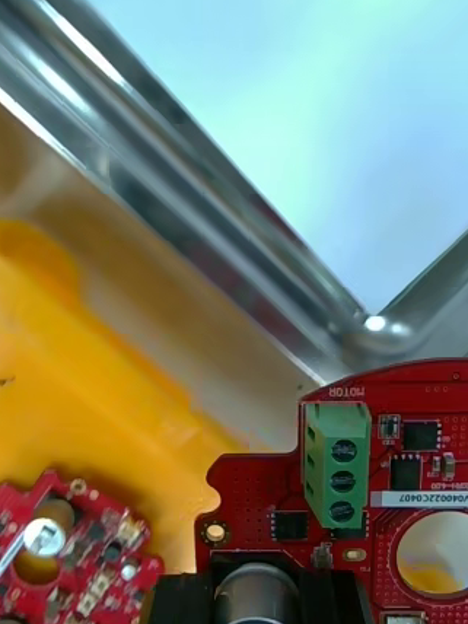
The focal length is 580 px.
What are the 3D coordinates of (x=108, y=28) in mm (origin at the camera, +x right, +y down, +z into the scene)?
(-40, -90, 184)

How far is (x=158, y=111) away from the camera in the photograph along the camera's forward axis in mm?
193

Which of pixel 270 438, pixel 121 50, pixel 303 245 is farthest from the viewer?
pixel 270 438

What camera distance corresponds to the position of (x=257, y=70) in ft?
0.64

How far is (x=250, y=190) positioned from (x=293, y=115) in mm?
30

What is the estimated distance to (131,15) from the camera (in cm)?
18.4

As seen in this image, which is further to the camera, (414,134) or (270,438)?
(270,438)

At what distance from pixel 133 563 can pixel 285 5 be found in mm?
218

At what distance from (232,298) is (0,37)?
11.3 centimetres

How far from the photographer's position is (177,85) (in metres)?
0.19

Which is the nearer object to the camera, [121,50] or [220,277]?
[121,50]

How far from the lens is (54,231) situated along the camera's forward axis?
0.21 meters

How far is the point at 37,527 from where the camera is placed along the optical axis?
0.713 ft

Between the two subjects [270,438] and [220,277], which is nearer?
[220,277]

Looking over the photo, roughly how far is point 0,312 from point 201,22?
0.11m

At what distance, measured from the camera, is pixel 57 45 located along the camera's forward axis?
0.594 feet

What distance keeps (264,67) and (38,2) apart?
0.07m

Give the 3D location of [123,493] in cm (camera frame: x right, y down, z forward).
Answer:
(-4.7, 7.7, 24.3)

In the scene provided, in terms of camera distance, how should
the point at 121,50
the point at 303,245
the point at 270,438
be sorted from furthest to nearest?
the point at 270,438
the point at 303,245
the point at 121,50

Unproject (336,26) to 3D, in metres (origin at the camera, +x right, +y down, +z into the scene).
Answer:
(0.034, -0.096, 0.192)

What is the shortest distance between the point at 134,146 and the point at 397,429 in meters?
0.13

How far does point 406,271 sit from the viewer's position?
222 millimetres

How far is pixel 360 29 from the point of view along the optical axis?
193mm
